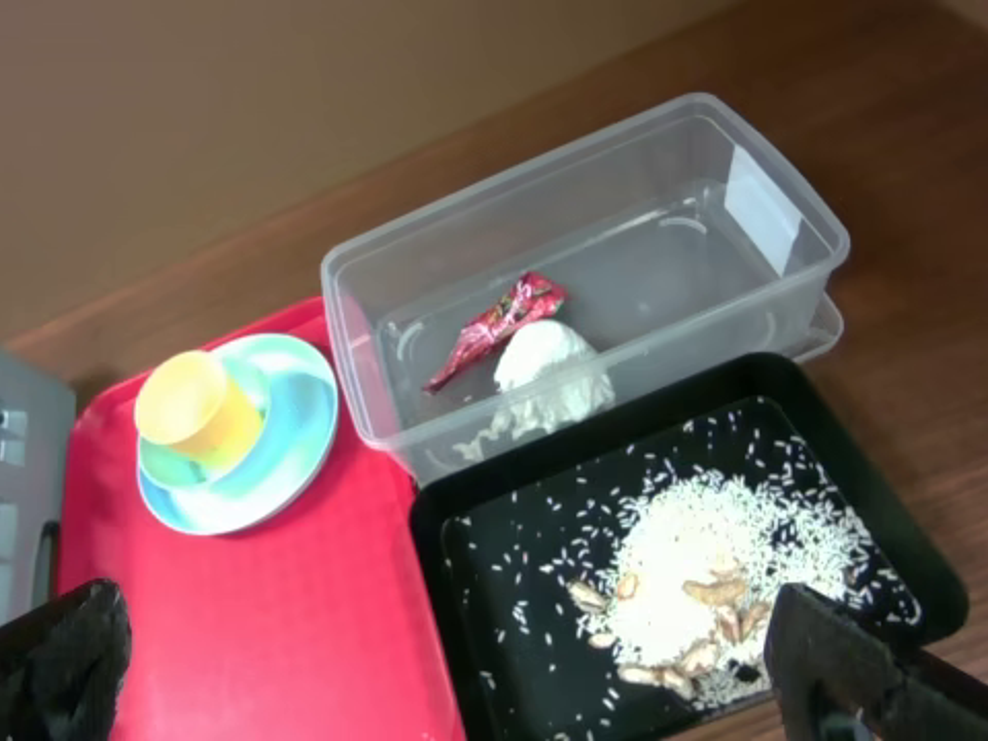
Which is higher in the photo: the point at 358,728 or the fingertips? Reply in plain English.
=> The fingertips are higher in the photo.
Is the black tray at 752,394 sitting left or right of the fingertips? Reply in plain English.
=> Hmm, right.
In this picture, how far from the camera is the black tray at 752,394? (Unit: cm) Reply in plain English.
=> It's 45.0 centimetres away.
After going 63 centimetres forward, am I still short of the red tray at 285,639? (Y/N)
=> N.
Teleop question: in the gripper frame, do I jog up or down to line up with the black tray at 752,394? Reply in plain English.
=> It's down in the gripper's frame.
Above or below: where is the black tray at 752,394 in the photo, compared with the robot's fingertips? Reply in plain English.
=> The black tray at 752,394 appears above the robot's fingertips in the photo.
